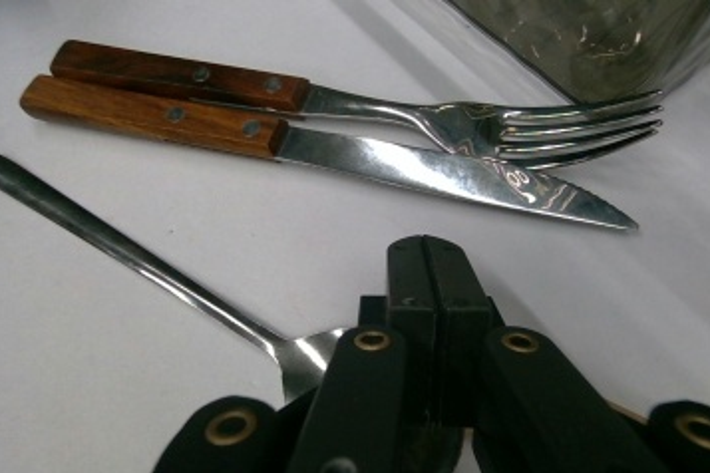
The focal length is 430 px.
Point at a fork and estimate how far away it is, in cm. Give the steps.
Position in the image: (539, 138)
Edge pixels: (122, 88), (649, 135)
Apparent size = sqrt((649 - 122)**2 + (135 - 88)**2) = 529 px
Physical size ~ 17.3 cm
Depth = focal length * physical size / apparent size = 430 * 17.3 / 529 = 14.1 cm
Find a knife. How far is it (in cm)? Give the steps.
Position in the image: (247, 134)
Edge pixels: (26, 91), (612, 205)
Apparent size = sqrt((612 - 26)**2 + (205 - 91)**2) = 597 px
Physical size ~ 19.6 cm
Depth = focal length * physical size / apparent size = 430 * 19.6 / 597 = 14.1 cm
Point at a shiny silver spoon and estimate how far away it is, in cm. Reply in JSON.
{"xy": [299, 354], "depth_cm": 11.5}
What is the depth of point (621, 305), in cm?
11.3
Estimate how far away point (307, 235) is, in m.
0.130
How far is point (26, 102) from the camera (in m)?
0.149
